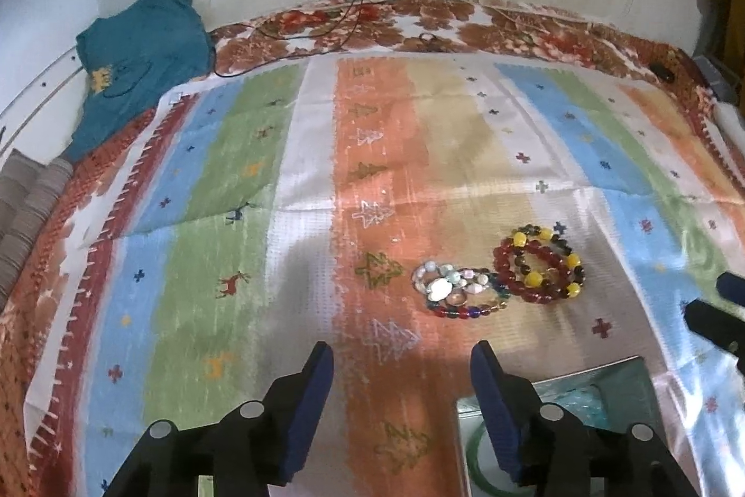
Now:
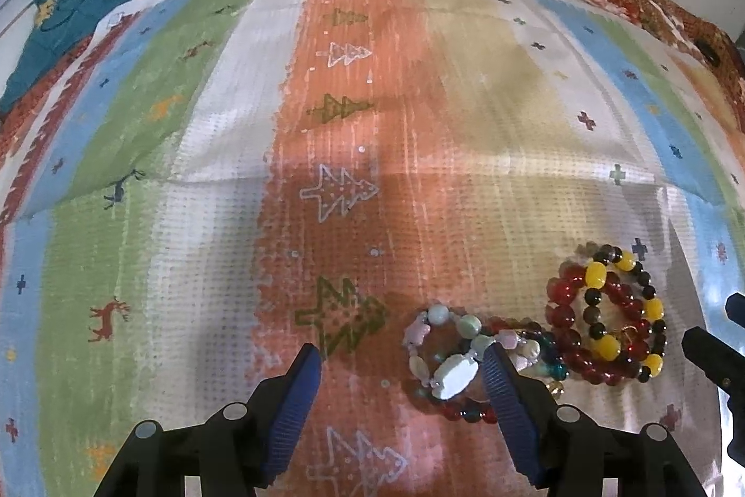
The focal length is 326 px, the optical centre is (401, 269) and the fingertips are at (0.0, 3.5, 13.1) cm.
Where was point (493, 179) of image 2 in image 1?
[458, 200]
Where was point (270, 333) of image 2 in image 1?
[342, 278]
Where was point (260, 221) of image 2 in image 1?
[331, 229]
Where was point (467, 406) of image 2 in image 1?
[449, 308]
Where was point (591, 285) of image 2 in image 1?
[516, 244]
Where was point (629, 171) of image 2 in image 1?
[551, 183]
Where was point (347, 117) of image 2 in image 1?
[373, 175]
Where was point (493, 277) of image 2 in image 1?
[459, 248]
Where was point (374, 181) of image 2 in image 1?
[391, 207]
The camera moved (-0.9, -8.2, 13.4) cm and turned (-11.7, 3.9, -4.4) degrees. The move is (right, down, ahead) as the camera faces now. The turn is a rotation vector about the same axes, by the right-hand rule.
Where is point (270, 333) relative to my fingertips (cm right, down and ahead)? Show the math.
In image 1: (342, 278)
Lens distortion: small
Corrected for the turn = (342, 278) rotated by (11.7, -3.9, 4.4) degrees = (320, 205)
Parallax in y = 205 - 333 = -128 px
Pixels from centre = 205 - 269 = -64 px
Depth = (focal length * move down - pixels from centre * move ahead) / parallax = (326 * (-8.2) - (-64) * 13.4) / (-128) = (-2673.2 - (-857.6)) / (-128) = -1815.6 / (-128) = 14.2 cm
Right of the camera: about -6.1 cm
Down from the camera: about 3.0 cm
From the fingertips = (right, down, depth) - fingertips = (-6.1, 3.0, 14.2) - (0.0, 3.5, 13.1) = (-6.1, -0.5, 1.1) cm
Is that point where the fingertips would close? no
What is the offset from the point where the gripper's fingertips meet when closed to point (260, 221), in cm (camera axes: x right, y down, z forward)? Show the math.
In image 1: (331, 229)
Lens distortion: small
Corrected for the turn = (331, 229) rotated by (11.7, -3.9, 4.4) degrees = (309, 151)
Parallax in y = 151 - 221 = -70 px
Pixels from centre = 151 - 269 = -118 px
Depth = (focal length * move down - pixels from centre * move ahead) / parallax = (326 * (-8.2) - (-118) * 13.4) / (-70) = (-2673.2 - (-1581.2)) / (-70) = -1092 / (-70) = 15.6 cm
Right of the camera: about -7.3 cm
Down from the camera: about -2.5 cm
From the fingertips = (right, down, depth) - fingertips = (-7.3, -2.5, 15.6) - (0.0, 3.5, 13.1) = (-7.3, -6.0, 2.5) cm
Is that point where the fingertips would close? no
